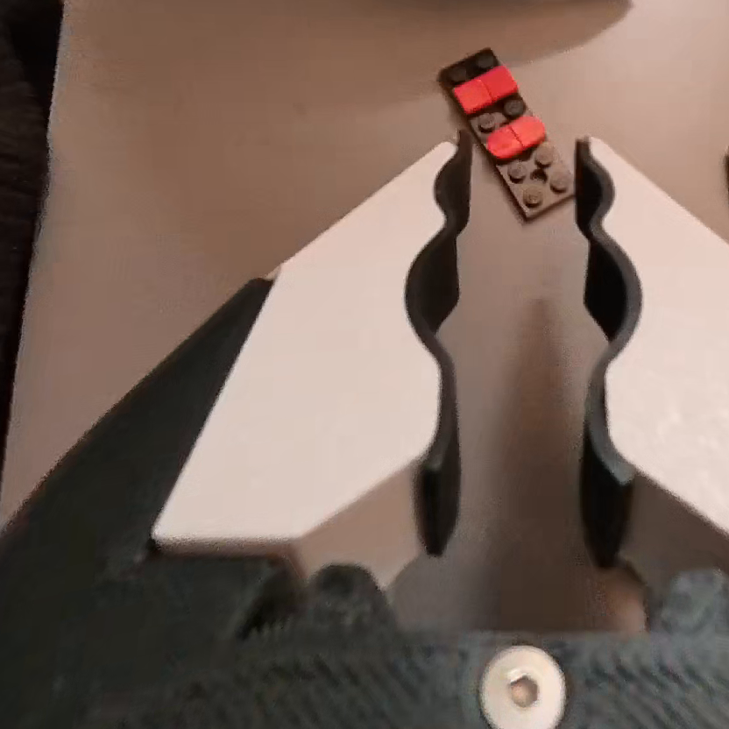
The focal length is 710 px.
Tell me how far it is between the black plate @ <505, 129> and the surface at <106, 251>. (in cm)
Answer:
10.4 cm
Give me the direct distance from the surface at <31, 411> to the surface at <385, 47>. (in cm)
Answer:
12.3 cm
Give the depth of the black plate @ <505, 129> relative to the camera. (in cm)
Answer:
17.1 cm
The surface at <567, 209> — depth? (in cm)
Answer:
17.2 cm
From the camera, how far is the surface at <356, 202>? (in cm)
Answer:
18.3 cm
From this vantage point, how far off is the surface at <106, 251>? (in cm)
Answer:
19.3 cm
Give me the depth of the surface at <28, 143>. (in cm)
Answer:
19.5 cm
